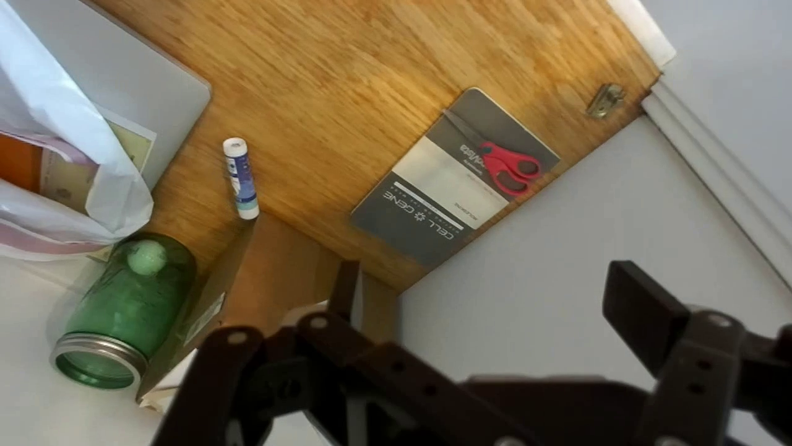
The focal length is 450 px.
Does the green jar measure less than 4 cm from side to side? Return a boolean.

false

Work out how far the green jar at (x=130, y=303) is from the notebook at (x=455, y=179). (in cm)

That's roughly 37.6 cm.

